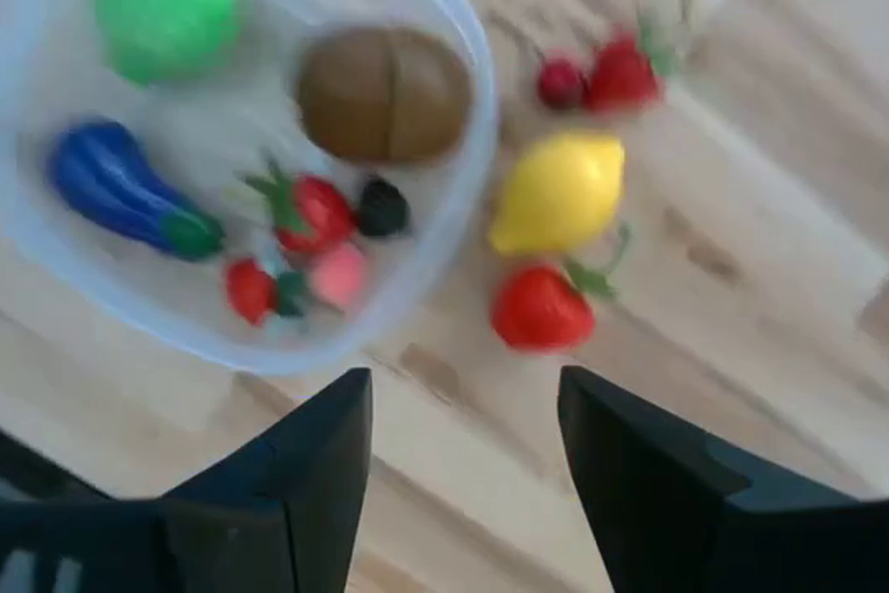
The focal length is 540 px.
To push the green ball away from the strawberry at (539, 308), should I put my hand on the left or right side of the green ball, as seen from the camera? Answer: right
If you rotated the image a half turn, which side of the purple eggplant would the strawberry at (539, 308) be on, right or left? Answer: left
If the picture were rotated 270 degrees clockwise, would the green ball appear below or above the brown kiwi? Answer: below
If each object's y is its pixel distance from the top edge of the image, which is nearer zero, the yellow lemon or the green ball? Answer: the green ball
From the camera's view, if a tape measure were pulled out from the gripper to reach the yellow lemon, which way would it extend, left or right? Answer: right
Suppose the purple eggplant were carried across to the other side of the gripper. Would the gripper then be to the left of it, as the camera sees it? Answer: yes
